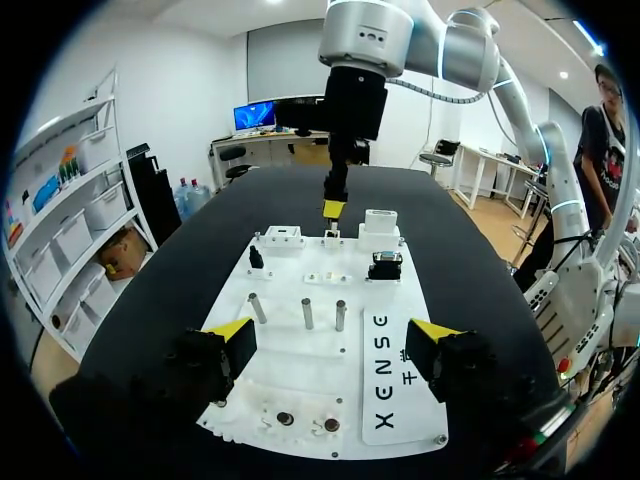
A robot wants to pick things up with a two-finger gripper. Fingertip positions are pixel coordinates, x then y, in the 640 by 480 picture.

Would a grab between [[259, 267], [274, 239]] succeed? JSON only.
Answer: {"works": false, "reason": "finger_hits_object"}

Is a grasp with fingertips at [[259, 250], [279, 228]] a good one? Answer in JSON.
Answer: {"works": true}

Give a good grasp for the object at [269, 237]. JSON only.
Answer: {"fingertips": [[257, 241], [312, 240]]}

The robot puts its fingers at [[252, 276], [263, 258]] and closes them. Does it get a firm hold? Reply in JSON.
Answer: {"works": true}

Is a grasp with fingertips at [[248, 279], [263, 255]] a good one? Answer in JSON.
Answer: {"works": true}

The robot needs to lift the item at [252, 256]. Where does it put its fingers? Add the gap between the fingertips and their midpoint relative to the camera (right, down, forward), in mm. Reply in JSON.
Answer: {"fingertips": [[245, 267], [270, 265]], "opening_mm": 34, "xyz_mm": [-94, 29, 265]}

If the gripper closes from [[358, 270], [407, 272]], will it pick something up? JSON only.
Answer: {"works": true}

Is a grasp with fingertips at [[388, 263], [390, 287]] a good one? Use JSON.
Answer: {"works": true}

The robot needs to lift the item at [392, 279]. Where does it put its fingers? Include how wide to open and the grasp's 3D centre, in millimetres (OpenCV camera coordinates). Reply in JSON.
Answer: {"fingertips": [[355, 275], [410, 274]], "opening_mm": 69, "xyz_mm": [65, 37, 247]}

